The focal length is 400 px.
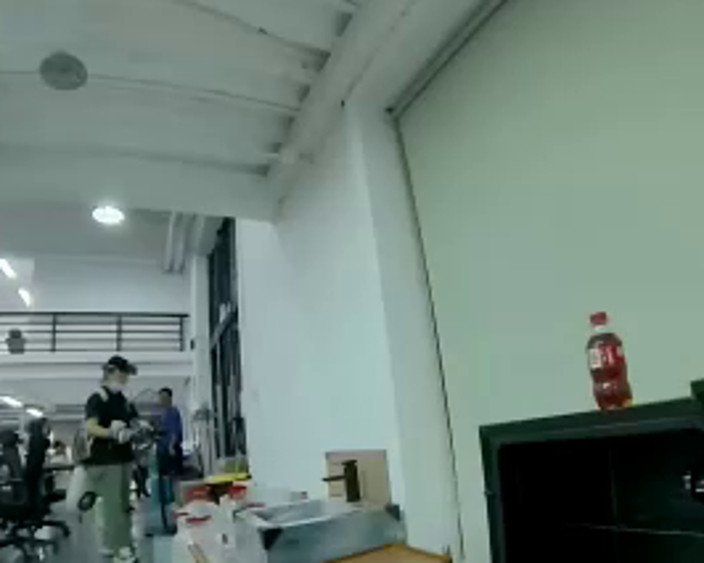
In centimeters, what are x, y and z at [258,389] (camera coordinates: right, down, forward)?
(-72.7, 81.3, 294.2)

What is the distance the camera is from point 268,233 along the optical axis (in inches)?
117.57

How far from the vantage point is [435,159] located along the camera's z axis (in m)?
1.736

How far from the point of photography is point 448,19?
1611mm

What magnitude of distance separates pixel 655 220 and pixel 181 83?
7.259ft

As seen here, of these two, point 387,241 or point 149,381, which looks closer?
point 387,241

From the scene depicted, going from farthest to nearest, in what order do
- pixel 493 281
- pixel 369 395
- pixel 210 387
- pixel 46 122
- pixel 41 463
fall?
pixel 210 387, pixel 41 463, pixel 46 122, pixel 369 395, pixel 493 281

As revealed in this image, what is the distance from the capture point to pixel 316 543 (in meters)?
1.048

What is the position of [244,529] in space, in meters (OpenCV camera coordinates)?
(-0.372, 0.827, 1.152)

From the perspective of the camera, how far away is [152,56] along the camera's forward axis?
1871 mm

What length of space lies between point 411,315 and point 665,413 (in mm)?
1234

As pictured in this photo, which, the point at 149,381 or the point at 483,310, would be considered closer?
the point at 483,310

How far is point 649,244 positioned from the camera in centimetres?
90.9

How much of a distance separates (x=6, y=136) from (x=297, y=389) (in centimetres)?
238.0

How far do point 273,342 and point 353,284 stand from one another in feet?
3.703

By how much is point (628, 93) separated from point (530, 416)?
3.246 feet

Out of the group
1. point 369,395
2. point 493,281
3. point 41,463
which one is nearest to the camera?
point 493,281

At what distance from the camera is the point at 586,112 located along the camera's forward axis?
111.5 cm

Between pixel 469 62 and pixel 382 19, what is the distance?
436mm

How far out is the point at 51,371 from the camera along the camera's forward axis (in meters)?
3.966

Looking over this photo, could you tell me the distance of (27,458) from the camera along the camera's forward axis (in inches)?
93.03

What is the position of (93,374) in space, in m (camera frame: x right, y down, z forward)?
(-3.066, 0.966, 4.171)

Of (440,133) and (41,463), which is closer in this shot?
(440,133)
